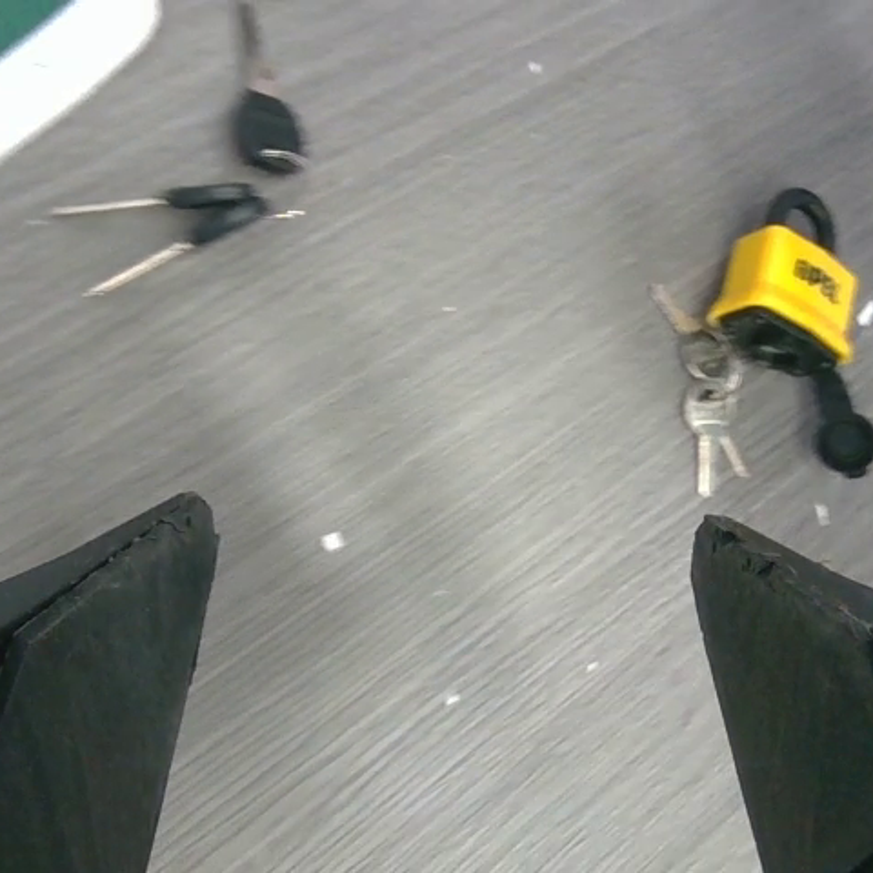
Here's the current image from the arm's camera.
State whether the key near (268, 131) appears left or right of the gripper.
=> Left.
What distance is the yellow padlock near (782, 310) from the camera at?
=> Around 26.1 cm.
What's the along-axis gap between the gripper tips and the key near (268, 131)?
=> Around 13.1 cm.
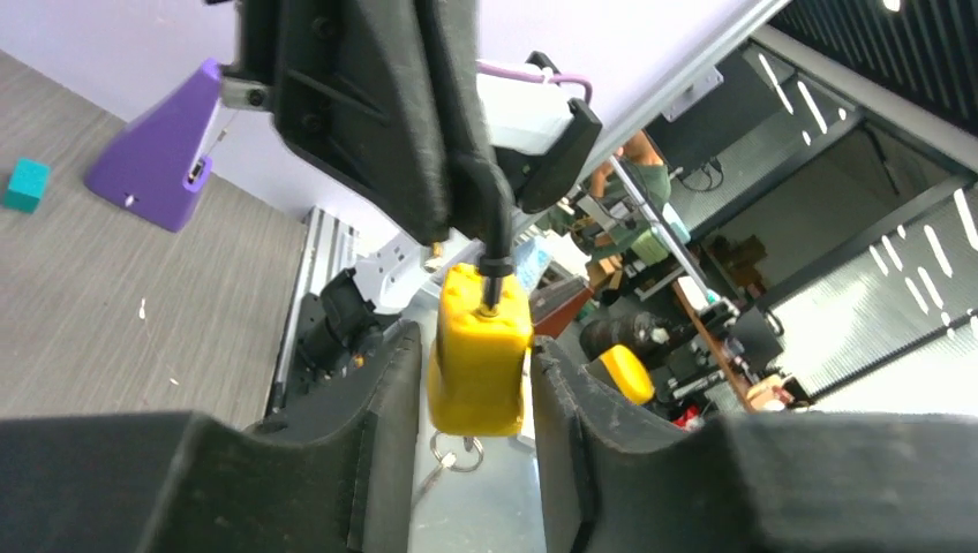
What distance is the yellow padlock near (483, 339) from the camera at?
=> Around 13.0 cm.
